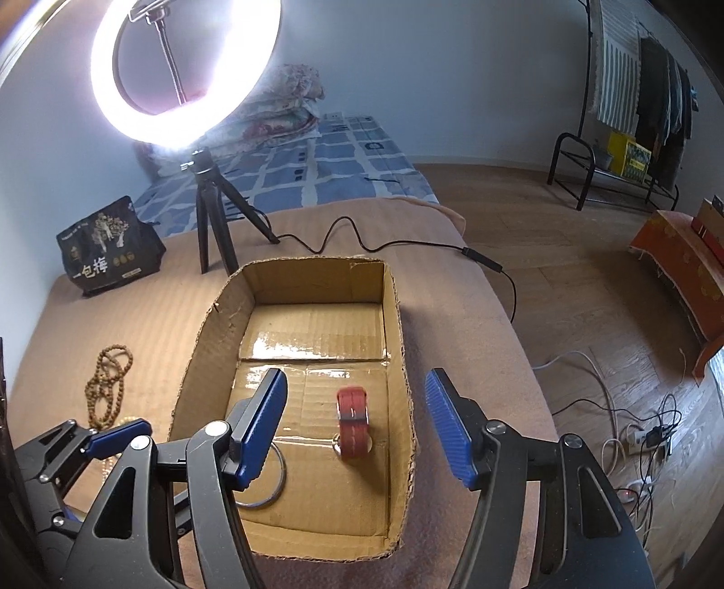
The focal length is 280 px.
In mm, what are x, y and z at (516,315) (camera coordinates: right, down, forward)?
(451, 41, 696)

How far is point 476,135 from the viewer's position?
136.3 cm

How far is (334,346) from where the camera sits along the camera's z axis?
0.277 meters

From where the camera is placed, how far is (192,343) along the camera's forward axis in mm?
300

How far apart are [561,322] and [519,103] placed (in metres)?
1.424

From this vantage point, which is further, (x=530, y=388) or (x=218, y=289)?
(x=218, y=289)

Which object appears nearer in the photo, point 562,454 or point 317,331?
point 562,454

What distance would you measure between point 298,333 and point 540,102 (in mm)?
1960

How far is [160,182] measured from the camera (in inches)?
34.00

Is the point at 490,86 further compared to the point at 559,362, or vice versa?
the point at 490,86

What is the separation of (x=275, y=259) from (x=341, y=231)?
0.167 meters

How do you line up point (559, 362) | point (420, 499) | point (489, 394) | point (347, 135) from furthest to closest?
point (347, 135) → point (559, 362) → point (489, 394) → point (420, 499)

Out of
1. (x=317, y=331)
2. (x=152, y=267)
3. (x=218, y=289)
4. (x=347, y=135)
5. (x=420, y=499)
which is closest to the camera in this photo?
(x=420, y=499)

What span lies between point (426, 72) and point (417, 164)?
0.579 metres

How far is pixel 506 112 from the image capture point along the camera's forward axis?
4.013ft

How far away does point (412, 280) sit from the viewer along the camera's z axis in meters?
0.352

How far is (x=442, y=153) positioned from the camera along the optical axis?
145.7 centimetres

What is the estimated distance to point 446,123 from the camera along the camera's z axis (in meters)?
1.317

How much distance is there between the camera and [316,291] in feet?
1.021

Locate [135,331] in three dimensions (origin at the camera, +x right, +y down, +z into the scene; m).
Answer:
(-0.330, 0.046, 0.318)

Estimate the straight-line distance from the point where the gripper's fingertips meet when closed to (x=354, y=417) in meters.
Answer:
0.060

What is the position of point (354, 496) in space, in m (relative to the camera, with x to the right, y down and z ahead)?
(-0.001, 0.153, 0.178)

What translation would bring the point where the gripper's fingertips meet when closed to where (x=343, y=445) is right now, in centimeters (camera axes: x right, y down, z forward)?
(-1.0, 5.9, 3.8)

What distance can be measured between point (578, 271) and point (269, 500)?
1129 mm

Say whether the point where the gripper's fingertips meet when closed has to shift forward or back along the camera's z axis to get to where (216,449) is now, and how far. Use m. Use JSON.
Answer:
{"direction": "back", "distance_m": 0.064}

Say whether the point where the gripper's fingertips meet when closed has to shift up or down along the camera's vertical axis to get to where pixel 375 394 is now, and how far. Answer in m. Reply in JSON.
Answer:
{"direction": "down", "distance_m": 0.048}

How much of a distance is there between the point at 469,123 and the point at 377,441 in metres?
1.729
